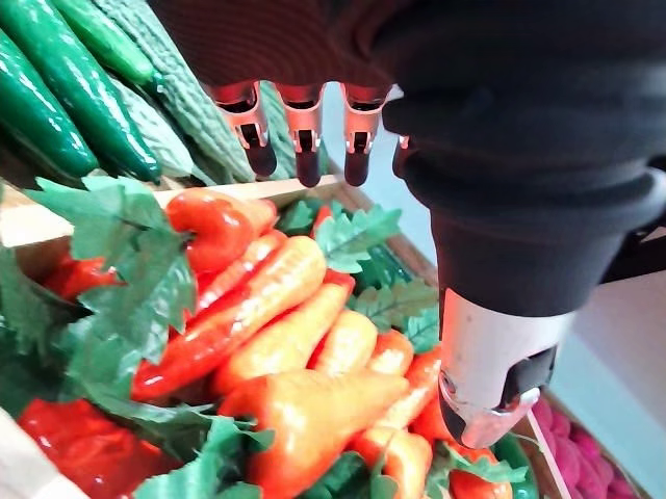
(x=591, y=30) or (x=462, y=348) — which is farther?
(x=462, y=348)

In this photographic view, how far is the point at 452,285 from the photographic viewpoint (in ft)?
0.270

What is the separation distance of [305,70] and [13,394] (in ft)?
0.493

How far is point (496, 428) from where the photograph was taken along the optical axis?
0.335 ft

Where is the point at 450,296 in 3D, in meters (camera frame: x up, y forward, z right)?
(-0.010, 0.085, 0.029)

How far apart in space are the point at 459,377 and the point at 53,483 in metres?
0.125

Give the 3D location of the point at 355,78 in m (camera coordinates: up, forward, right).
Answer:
(0.047, 0.081, 0.004)

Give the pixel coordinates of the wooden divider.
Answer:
(259, 190)

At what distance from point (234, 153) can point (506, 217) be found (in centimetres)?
29.9

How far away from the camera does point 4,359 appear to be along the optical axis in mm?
115

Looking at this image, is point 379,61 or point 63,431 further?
point 63,431

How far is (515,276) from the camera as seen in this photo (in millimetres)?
70

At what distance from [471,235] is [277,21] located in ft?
0.202

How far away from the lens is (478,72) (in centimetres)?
4.9

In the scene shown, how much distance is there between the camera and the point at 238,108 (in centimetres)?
12.2

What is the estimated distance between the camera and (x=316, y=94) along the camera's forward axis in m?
0.130

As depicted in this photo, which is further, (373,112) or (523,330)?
(373,112)

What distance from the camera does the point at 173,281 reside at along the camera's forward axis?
14.7 cm
